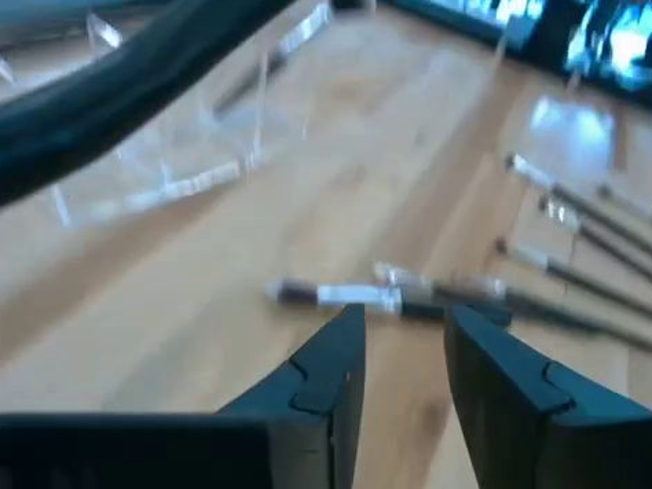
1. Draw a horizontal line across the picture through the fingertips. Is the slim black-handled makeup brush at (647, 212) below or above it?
Above.
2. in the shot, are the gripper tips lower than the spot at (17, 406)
No.
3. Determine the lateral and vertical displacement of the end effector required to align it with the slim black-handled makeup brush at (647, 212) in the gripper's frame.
Right: 23.9 cm / down: 4.9 cm.
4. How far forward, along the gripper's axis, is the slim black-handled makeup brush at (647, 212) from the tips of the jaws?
28.9 cm.
